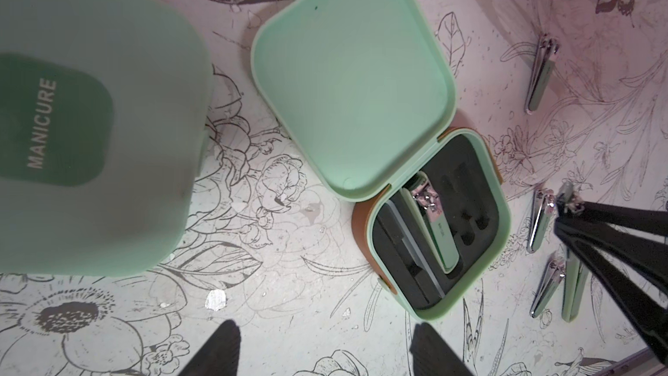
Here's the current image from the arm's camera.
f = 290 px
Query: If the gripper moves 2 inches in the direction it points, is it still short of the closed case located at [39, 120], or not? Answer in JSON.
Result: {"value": false}
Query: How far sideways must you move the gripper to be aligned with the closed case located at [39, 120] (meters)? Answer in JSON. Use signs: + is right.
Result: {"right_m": -0.10}
